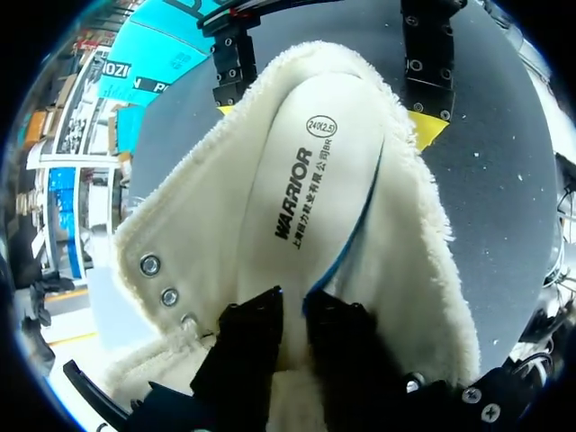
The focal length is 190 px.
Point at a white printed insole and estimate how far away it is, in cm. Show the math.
Position in the image: (309, 198)
Edge pixels: (249, 198), (355, 232)
Span in the image = sqrt((355 - 249)^2 + (232 - 198)^2) = 111 px
Real span: about 5.5 cm
Distance = focal length * real span / span in the image = 190 * 5.5 / 111 = 9.4 cm
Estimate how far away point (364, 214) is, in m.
0.082
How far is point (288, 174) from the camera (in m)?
0.090
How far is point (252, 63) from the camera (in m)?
0.075
